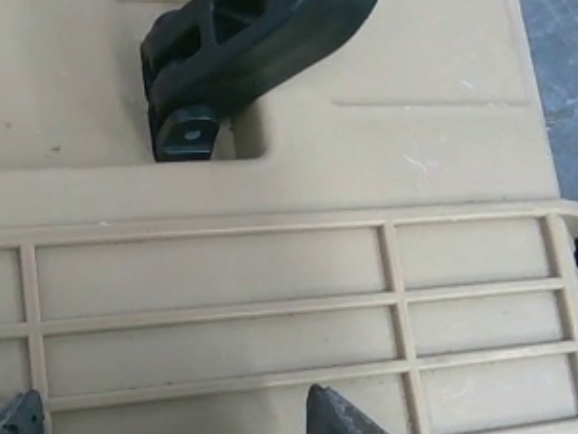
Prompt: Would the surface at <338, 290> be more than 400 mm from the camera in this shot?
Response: No

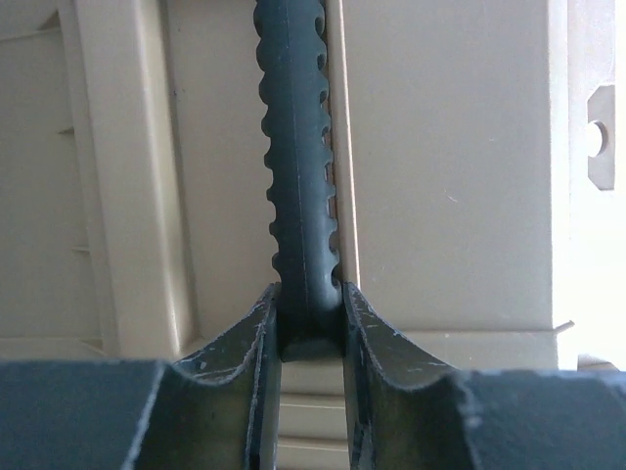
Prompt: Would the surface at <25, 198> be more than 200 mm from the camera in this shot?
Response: Yes

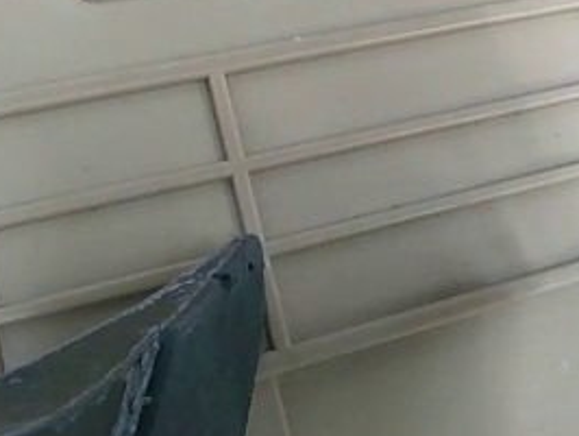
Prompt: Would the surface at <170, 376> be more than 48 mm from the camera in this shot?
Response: Yes

